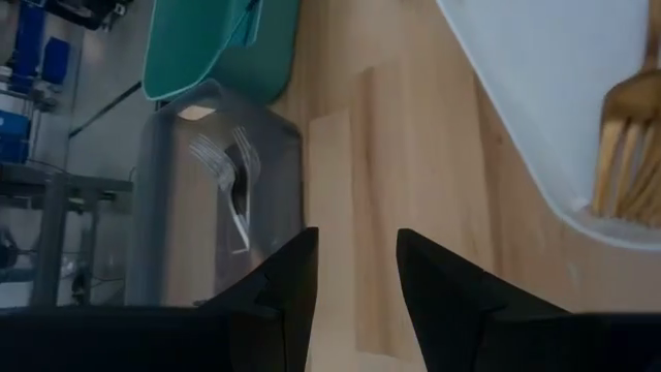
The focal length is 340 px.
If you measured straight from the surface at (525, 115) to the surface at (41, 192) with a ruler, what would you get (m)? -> About 3.169 m
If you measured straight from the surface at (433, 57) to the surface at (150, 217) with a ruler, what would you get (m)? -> About 0.380 m
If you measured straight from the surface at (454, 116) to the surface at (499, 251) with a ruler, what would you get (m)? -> About 0.084 m
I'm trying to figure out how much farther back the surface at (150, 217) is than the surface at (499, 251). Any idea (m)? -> About 0.242 m
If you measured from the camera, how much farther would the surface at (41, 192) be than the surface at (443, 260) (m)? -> About 2.345 m
